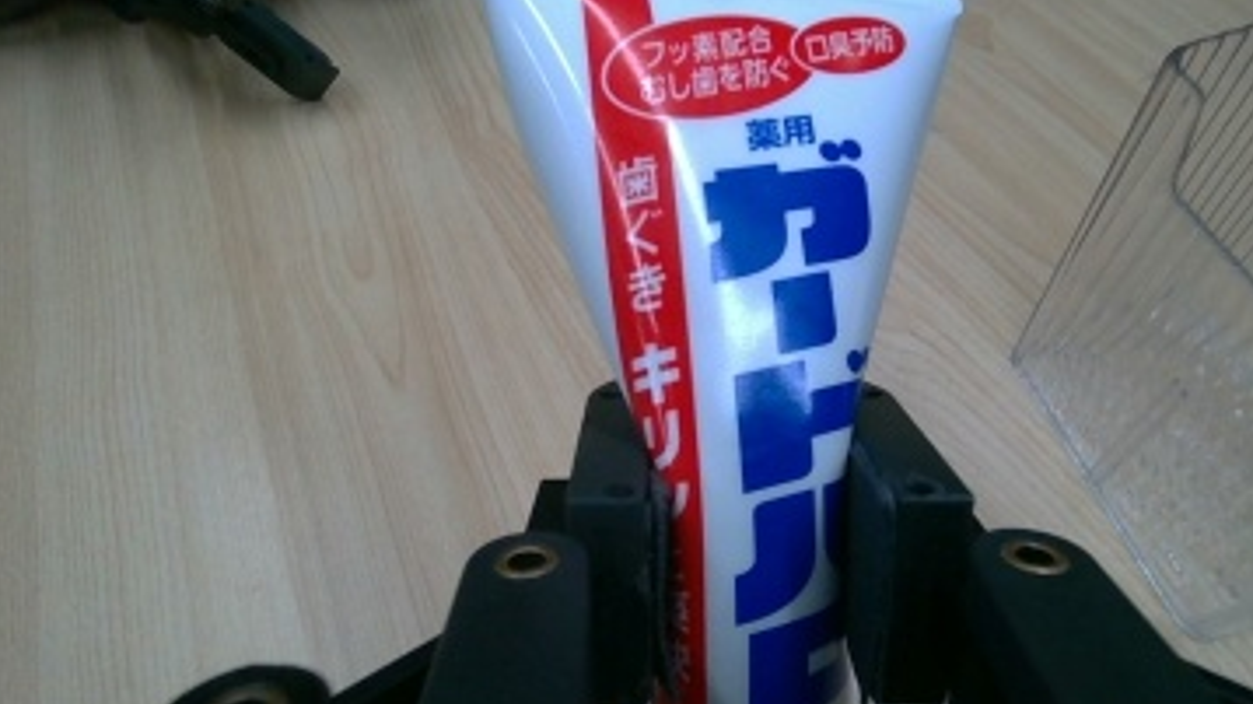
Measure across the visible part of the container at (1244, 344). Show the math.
Actual span: about 14.1 cm
Edges: (1214, 40), (1214, 635)
Apparent span = 635 - 40 = 595 px
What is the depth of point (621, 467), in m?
0.081
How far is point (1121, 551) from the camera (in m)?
0.210
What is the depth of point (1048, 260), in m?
0.274
